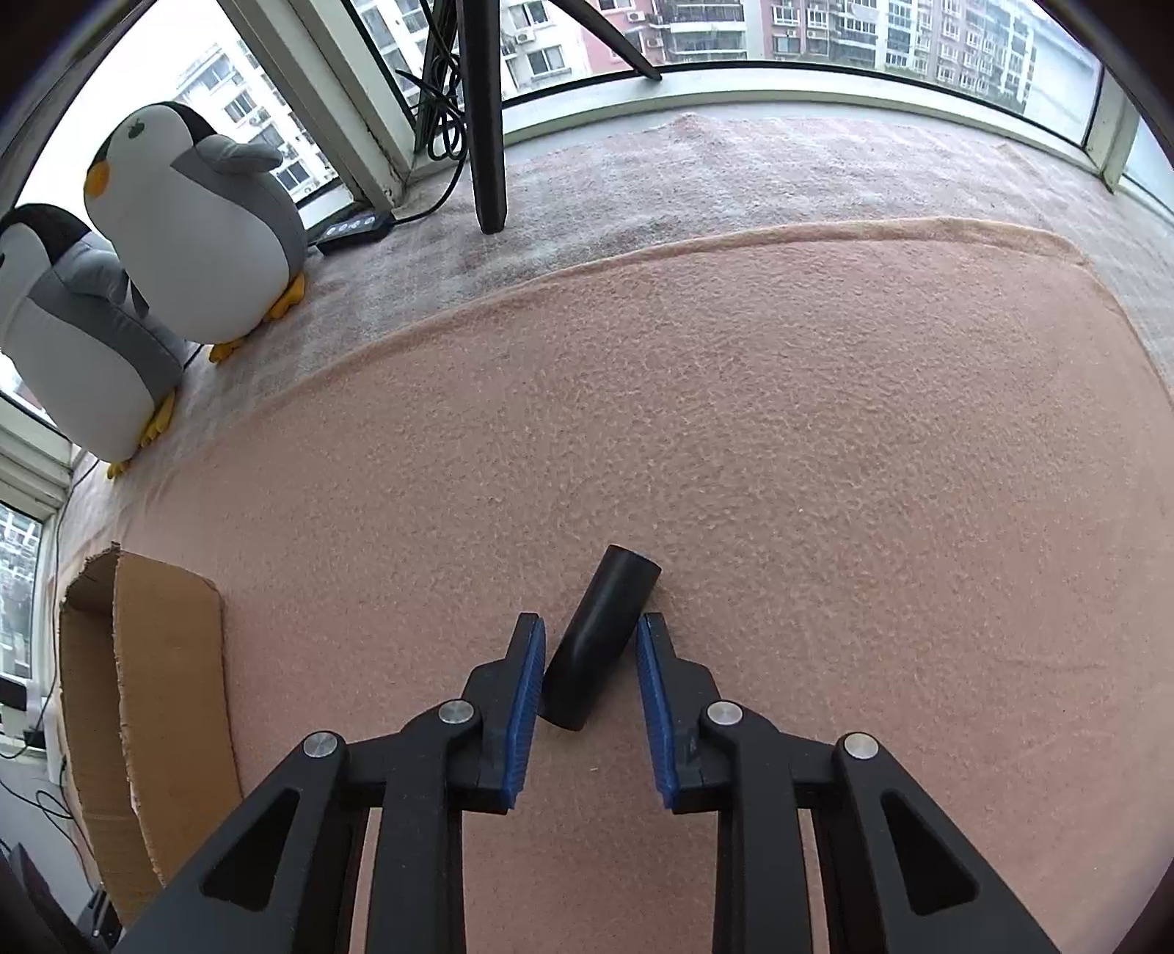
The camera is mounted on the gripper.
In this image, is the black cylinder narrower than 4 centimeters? yes
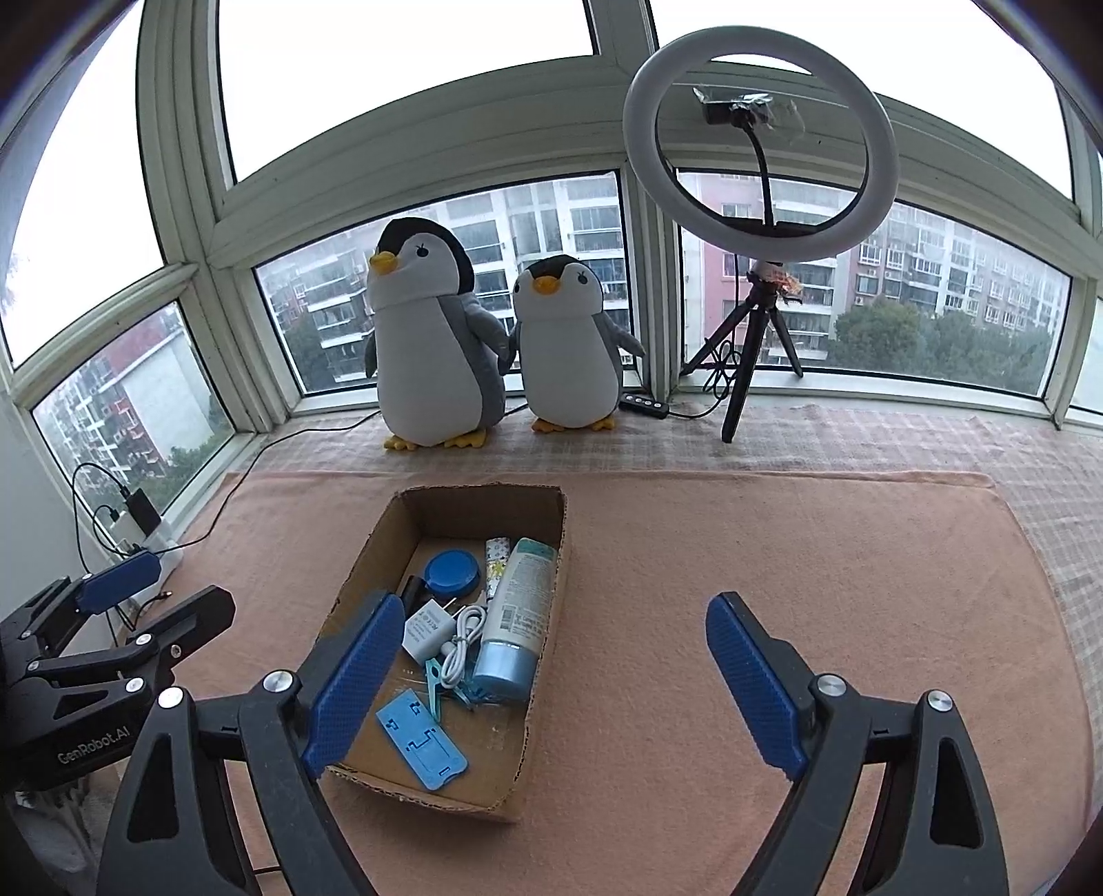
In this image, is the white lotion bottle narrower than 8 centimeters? yes
